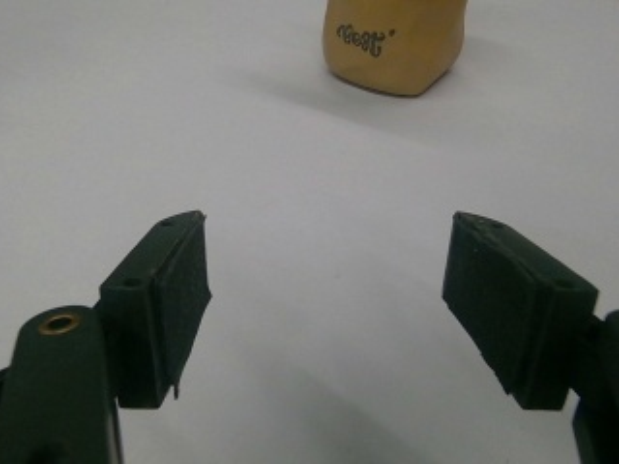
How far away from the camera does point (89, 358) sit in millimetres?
60

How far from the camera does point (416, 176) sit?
0.207 meters

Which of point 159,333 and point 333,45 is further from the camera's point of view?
point 333,45

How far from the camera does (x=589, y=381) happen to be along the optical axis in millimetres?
71

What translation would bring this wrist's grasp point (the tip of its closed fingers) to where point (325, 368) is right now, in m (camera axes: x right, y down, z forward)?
(0.001, 0.039, 0.033)

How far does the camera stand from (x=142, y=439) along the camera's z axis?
0.133 metres

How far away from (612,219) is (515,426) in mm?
105

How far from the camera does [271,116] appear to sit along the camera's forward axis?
25.0cm

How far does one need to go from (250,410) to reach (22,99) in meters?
0.284

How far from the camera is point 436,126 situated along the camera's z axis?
0.764 feet

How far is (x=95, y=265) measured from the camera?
0.598ft

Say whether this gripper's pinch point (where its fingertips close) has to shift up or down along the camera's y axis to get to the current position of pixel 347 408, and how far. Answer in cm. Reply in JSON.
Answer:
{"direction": "down", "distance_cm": 4.9}

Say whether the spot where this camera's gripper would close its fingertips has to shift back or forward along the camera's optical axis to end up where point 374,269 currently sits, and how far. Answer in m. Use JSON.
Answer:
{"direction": "forward", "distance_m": 0.059}

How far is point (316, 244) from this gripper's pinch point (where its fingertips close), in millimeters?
70

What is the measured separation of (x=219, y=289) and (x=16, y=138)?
0.191 m

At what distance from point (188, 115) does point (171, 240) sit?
193 mm

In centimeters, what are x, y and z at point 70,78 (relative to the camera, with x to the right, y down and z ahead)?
(-17.8, -11.5, 30.4)

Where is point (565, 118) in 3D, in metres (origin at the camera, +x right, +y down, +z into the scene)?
(0.137, -0.061, 0.230)

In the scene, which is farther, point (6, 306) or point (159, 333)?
point (6, 306)

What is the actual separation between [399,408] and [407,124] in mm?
156

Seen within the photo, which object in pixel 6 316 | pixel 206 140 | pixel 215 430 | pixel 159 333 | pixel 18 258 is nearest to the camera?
pixel 159 333

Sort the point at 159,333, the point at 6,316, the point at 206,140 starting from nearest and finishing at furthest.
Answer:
the point at 159,333
the point at 6,316
the point at 206,140

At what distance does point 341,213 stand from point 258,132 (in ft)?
0.267

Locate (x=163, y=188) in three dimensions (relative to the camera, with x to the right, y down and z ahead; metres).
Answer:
(-0.076, -0.023, 0.214)

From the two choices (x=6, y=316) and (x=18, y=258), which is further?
(x=18, y=258)

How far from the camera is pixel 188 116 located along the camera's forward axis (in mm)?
258

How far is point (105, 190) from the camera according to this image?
8.52 inches
